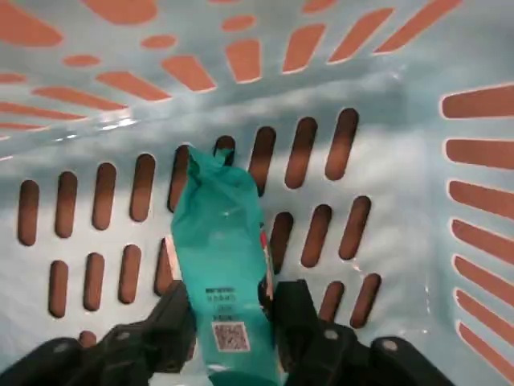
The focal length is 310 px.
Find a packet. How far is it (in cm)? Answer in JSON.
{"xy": [217, 224], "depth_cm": 10.5}
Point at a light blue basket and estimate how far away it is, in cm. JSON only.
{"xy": [438, 240], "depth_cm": 16.6}
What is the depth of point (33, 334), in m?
0.187
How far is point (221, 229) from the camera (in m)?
0.105
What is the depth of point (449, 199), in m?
0.151
